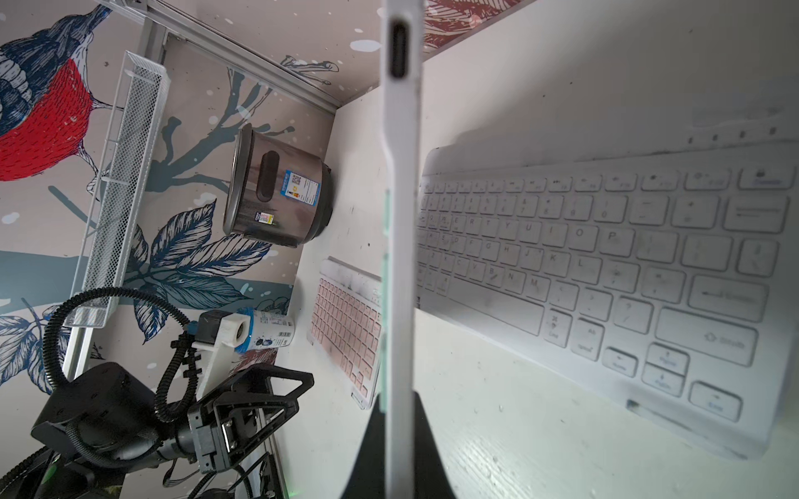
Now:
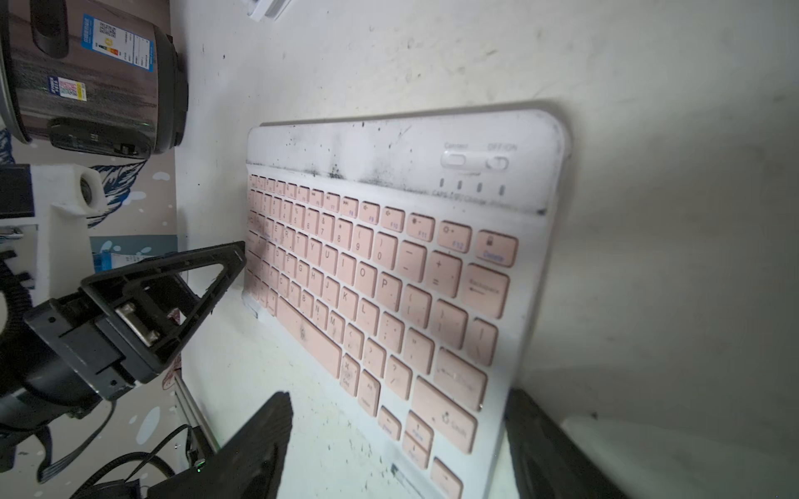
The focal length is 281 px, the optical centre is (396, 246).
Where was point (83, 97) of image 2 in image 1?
[270, 222]
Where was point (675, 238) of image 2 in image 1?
out of view
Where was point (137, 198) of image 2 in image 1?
[272, 255]
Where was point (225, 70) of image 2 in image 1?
[368, 256]
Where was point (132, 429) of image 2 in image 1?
hidden
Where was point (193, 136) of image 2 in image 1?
[327, 250]
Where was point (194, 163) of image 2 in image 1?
[322, 270]
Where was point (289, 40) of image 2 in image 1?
[422, 328]
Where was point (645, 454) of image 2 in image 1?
out of view
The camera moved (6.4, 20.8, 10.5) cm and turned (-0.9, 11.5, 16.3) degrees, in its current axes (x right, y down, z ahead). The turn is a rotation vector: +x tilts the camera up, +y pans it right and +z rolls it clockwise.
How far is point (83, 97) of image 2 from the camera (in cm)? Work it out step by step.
Match in image 1: (270, 222)
Lens distortion: small, but non-square pixels can throw off triangulation
Depth ≈ 35.7 cm
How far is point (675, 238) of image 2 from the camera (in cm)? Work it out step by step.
Match in image 1: out of view, so can't triangulate
Depth ≈ 6.8 cm
